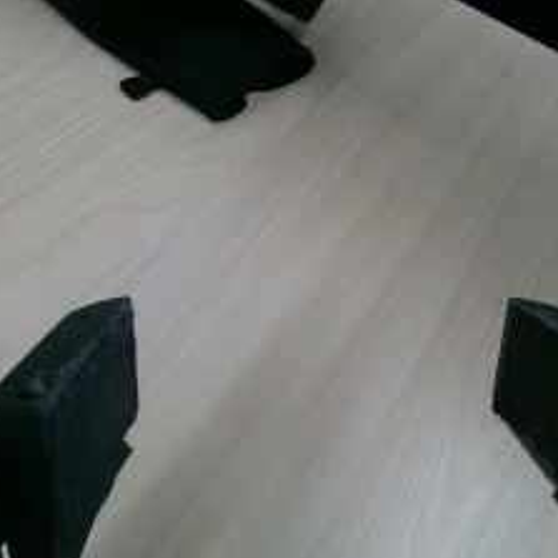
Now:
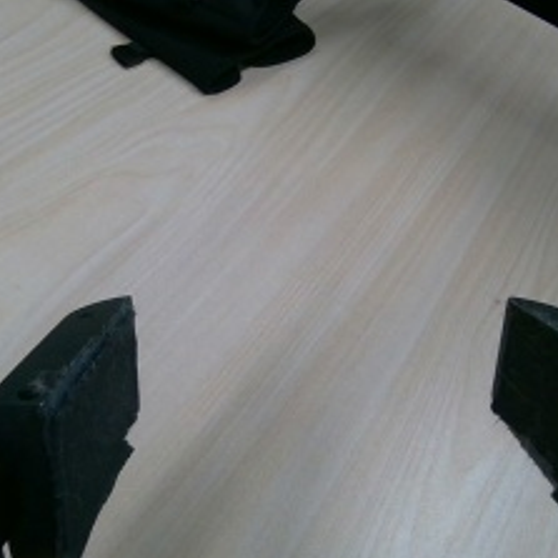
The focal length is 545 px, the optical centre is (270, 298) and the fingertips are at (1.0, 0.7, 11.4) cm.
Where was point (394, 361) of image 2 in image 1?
[389, 392]
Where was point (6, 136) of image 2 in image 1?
[9, 174]
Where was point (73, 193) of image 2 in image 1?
[75, 230]
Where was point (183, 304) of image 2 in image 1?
[183, 338]
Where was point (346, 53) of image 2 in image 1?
[343, 78]
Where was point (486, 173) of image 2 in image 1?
[481, 198]
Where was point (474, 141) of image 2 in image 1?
[468, 166]
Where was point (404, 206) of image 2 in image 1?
[399, 234]
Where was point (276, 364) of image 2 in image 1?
[274, 396]
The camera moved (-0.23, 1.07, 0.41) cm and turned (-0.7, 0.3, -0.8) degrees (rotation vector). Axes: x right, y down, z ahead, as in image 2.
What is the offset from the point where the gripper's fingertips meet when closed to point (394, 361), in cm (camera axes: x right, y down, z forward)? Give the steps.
In image 1: (389, 392)
Lens distortion: small
With the camera's turn undone = (389, 392) rotated by (0.7, -0.3, 0.8) degrees = (385, 387)
Disparity in y = 387 - 361 = 26 px
Pixels from centre = 387 - 298 = 89 px
Depth = (focal length * move down - pixels from centre * move ahead) / disparity = (545 * 1.07 - 89 * 0.41) / 26 = (583.15 - 36.49) / 26 = 546.66 / 26 = 21.0 cm
Right of the camera = (x - centre x) * depth / focal length = (394 - 270) * 21.0 / 545 = 4.8 cm
Down from the camera = (y - centre y) * depth / focal length = (361 - 298) * 21.0 / 545 = 2.4 cm
Offset = (right, down, depth) - fingertips = (4.8, 2.4, 21.0) - (1.0, 0.7, 11.4) = (3.8, 1.7, 9.6) cm
Would the fingertips close on that exact spot? no
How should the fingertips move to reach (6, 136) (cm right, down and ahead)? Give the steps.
In image 1: (9, 174)
Lens distortion: small
With the camera's turn undone = (9, 174) rotated by (0.7, -0.3, 0.8) degrees = (7, 163)
Disparity in y = 163 - 136 = 27 px
Pixels from centre = 163 - 298 = -135 px
Depth = (focal length * move down - pixels from centre * move ahead) / disparity = (545 * 1.07 - (-135) * 0.41) / 27 = (583.15 - (-55.35)) / 27 = 638.5 / 27 = 23.6 cm
Right of the camera = (x - centre x) * depth / focal length = (6 - 270) * 23.6 / 545 = -11.4 cm
Down from the camera = (y - centre y) * depth / focal length = (136 - 298) * 23.6 / 545 = -7.0 cm
Offset = (right, down, depth) - fingertips = (-11.4, -7.0, 23.6) - (1.0, 0.7, 11.4) = (-12.4, -7.7, 12.2) cm
Would the fingertips close on that exact spot? no
